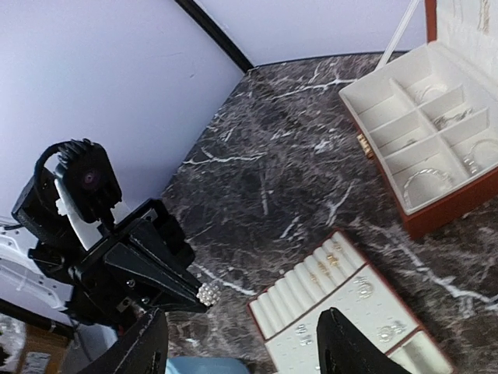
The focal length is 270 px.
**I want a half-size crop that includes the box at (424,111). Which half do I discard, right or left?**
left

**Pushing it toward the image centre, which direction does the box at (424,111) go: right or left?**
left

